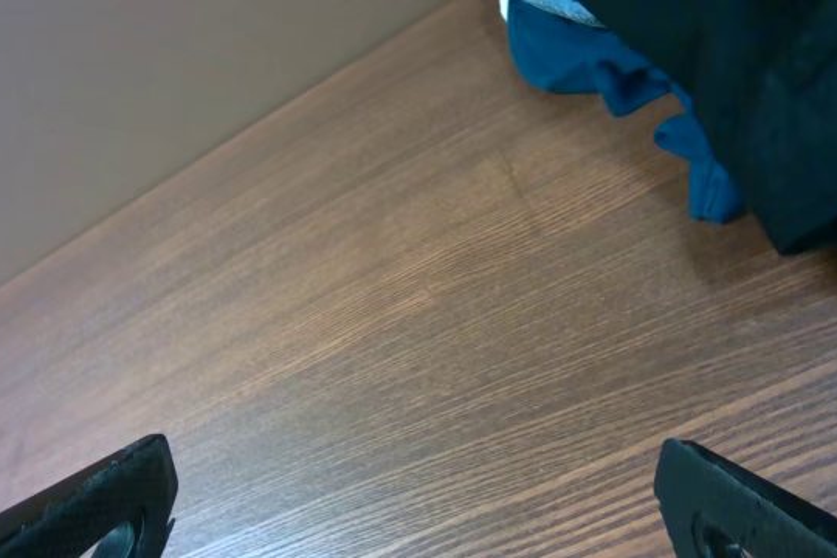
If a person nudged the black garment at 800,70 into line with the gripper, toward which side of the image would they nudge it?
(A) right (B) left
=> (B)
Would a 190 mm forward shift leave the gripper's fingertips short of the black garment at 800,70?
(A) No (B) Yes
=> (A)
